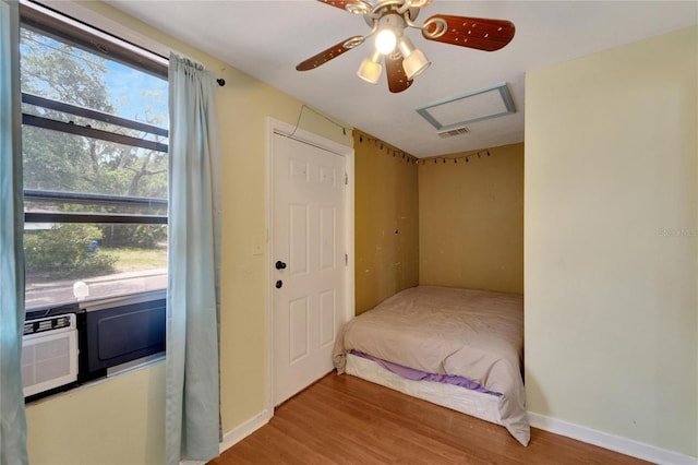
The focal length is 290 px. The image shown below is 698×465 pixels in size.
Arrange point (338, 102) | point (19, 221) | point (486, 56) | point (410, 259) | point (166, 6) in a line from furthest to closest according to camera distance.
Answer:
point (410, 259) > point (338, 102) > point (486, 56) > point (166, 6) > point (19, 221)

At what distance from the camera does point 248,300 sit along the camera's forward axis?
6.57ft

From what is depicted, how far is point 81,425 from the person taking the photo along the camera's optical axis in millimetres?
1298

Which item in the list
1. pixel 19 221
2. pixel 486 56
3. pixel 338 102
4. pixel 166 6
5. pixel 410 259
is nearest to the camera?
pixel 19 221

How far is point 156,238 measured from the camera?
1.59 metres

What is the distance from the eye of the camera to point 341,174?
2918 mm

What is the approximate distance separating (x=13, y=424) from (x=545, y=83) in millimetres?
3130

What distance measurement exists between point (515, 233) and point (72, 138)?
13.7ft

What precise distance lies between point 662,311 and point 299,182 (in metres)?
2.47

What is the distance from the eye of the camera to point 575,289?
6.15 feet

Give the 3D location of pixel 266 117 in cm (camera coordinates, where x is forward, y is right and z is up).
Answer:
(212, -59, 83)

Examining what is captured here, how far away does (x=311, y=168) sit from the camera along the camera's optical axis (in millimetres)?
2562

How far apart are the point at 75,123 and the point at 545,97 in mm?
2618

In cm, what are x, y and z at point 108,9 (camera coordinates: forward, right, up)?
(138, -113, 105)

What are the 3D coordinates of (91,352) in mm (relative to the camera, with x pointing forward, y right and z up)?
(1335, -1167, -541)

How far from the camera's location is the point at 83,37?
1.33m

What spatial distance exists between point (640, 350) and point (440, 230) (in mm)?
2719

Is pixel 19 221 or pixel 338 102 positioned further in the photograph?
pixel 338 102

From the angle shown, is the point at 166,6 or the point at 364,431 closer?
the point at 166,6

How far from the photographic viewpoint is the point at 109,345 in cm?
140

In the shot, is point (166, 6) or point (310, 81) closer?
point (166, 6)

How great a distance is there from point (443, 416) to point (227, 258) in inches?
73.8

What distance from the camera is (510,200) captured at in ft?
12.4
